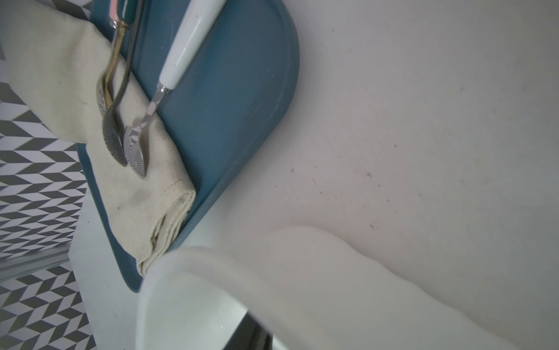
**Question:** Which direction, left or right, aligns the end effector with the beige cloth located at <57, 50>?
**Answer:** left

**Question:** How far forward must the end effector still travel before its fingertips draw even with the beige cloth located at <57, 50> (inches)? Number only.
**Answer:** 5.7

